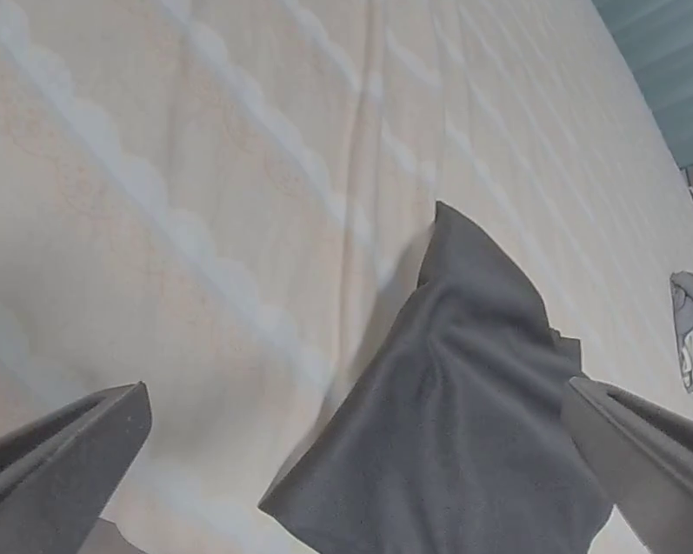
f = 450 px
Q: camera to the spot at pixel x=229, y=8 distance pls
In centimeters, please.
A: 21 cm, roughly.
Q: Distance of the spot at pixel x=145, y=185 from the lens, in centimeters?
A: Roughly 17 cm.
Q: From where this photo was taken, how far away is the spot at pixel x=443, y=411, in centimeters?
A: Estimated at 24 cm.
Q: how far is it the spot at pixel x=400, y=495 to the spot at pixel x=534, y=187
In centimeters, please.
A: The distance is about 32 cm.
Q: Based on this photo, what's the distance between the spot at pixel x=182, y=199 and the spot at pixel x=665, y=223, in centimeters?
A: Somewhere around 106 cm.
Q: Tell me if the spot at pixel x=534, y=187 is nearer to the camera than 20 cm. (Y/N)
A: N
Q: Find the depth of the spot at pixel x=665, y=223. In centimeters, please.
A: It's 89 cm away.
